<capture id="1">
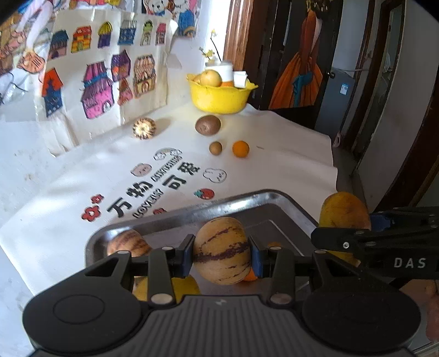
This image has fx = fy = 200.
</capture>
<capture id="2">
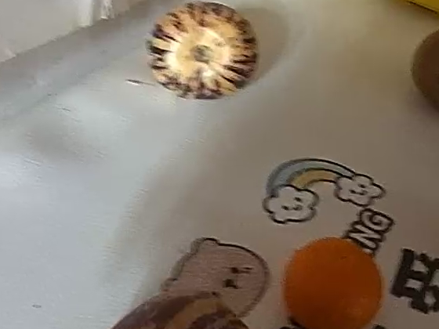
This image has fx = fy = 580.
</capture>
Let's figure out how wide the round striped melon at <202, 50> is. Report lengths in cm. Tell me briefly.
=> 5.1 cm or so.
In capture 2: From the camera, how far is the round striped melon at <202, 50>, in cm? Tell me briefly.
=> 26.3 cm.
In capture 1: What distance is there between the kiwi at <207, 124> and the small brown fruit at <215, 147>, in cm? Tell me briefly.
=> Estimated: 7.7 cm.
